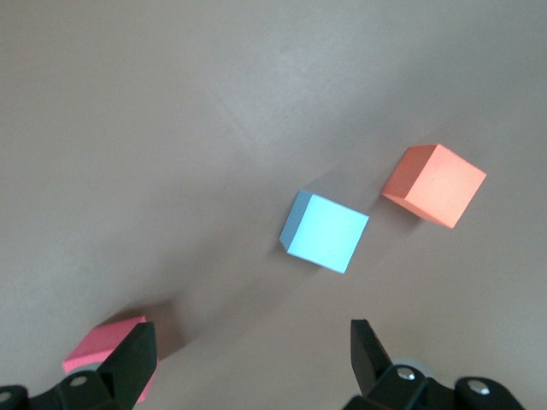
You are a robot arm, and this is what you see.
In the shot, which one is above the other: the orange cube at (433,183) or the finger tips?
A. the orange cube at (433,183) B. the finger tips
A. the orange cube at (433,183)
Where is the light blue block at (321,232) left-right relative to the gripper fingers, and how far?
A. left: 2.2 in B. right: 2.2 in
B. right: 2.2 in
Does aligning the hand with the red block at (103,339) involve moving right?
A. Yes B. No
B. No
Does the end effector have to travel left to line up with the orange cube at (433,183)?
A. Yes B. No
B. No
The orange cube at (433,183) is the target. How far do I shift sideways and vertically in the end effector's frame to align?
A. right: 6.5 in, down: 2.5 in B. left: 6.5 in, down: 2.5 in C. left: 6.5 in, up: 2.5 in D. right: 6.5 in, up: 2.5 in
D. right: 6.5 in, up: 2.5 in
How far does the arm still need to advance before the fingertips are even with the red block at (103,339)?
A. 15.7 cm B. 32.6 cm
A. 15.7 cm
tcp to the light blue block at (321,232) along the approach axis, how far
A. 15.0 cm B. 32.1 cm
A. 15.0 cm
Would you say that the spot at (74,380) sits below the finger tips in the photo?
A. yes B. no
A. yes
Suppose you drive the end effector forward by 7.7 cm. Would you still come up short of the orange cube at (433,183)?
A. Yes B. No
A. Yes
